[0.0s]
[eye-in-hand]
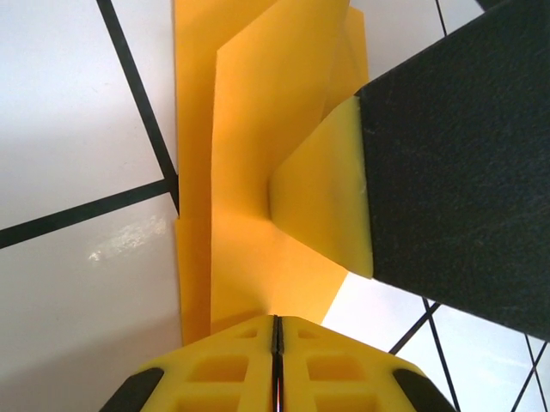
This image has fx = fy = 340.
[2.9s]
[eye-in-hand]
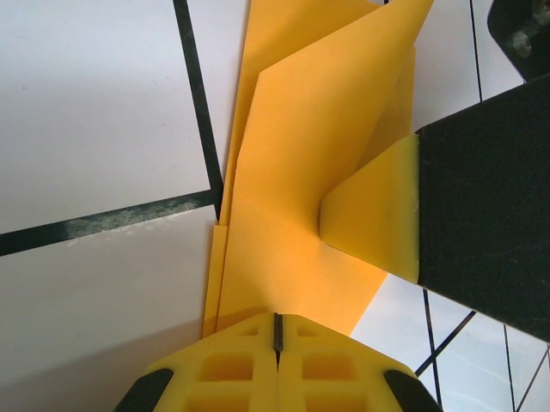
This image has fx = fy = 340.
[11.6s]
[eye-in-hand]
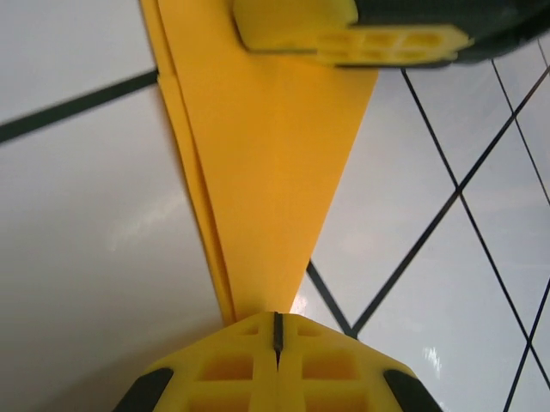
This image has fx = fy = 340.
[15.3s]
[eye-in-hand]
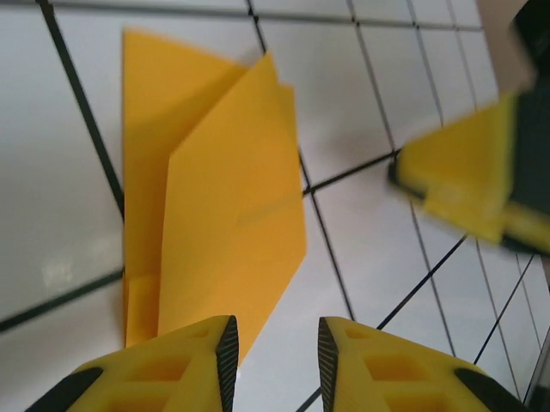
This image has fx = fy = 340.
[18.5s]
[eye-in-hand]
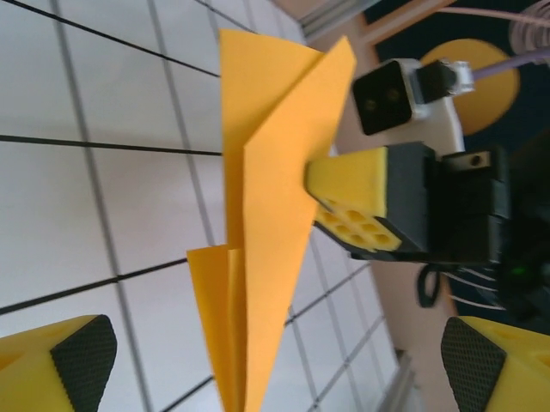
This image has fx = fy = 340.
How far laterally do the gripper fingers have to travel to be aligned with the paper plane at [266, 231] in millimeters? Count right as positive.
-5

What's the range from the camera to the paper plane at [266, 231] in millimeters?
148

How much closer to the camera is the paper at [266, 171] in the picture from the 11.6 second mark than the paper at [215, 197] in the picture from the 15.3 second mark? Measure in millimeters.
45

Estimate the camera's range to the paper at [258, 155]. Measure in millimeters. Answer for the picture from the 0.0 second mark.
100

